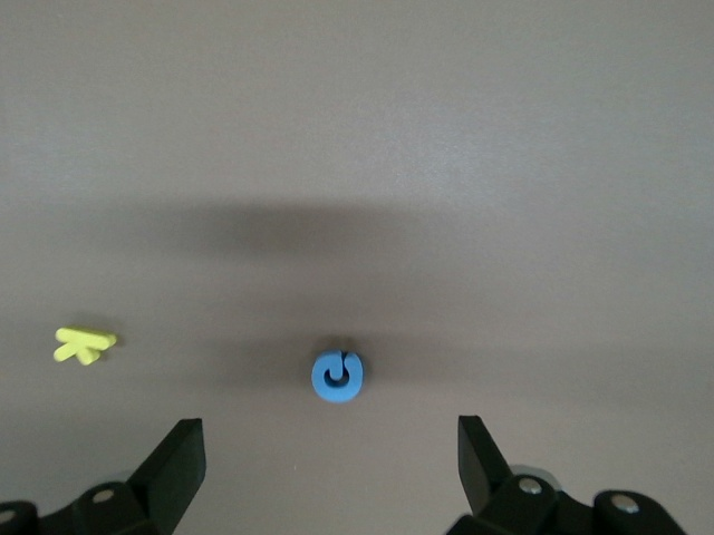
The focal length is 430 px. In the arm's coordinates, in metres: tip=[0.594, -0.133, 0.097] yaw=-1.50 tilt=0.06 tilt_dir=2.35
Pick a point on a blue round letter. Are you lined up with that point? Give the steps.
Blue round letter: at (336, 376)
Going straight down, the gripper lands at: (347, 339)
Gap right in the picture ≈ -0.007 m
Gap up in the picture ≈ -0.021 m
Picture right, in the arm's axes = (cos(yaw), sin(yaw)) = (cos(-1.50), sin(-1.50)) = (0.071, -0.997)
Picture up, in the arm's axes = (-sin(yaw), cos(yaw)) = (0.997, 0.071)
Move = gap right × picture right + gap up × picture up = -0.007 × (0.071, -0.997) + (-0.021) × (0.997, 0.071) = (-0.021, 0.005) m
Target = tip + move = (0.594, -0.133) + (-0.021, 0.005) = (0.573, -0.128) m
Distance to move = √((-0.021)² + 0.005²) = 0.022 m
Lined up (within 0.02 m)? 0.022 ≥ 0.02, so no
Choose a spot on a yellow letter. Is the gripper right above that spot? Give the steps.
Yellow letter: at (84, 346)
Going straight down, the gripper lands at: (347, 339)
Gap right in the picture ≈ -0.164 m
Gap up in the picture ≈ -0.001 m
Picture right, in the arm's axes = (cos(yaw), sin(yaw)) = (cos(-1.50), sin(-1.50)) = (0.071, -0.997)
Picture up, in the arm's axes = (-sin(yaw), cos(yaw)) = (0.997, 0.071)
Move = gap right × picture right + gap up × picture up = -0.164 × (0.071, -0.997) + (-0.001) × (0.997, 0.071) = (-0.013, 0.163) m
Target = tip + move = (0.594, -0.133) + (-0.013, 0.163) = (0.581, 0.030) m
Distance to move = √((-0.013)² + 0.163²) = 0.164 m
Lined up (within 0.02 m)? 0.164 ≥ 0.02, so no
